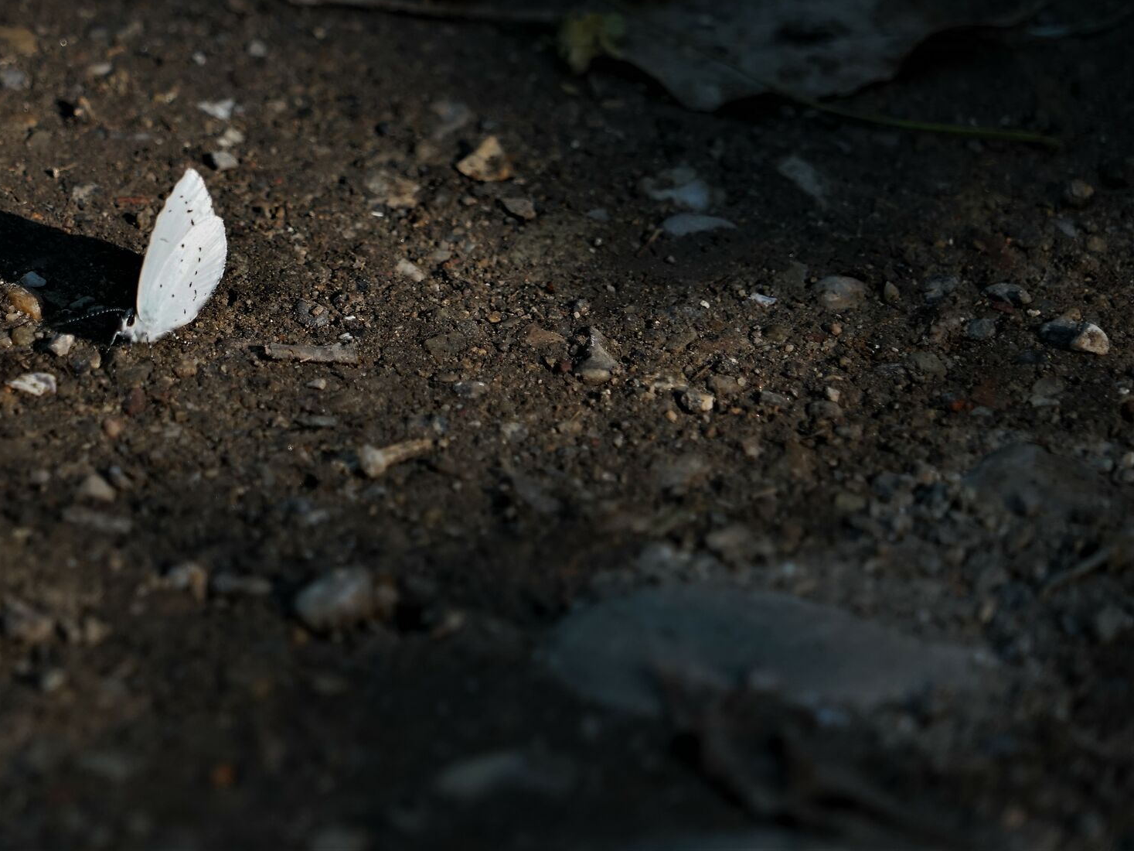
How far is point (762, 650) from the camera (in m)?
1.10
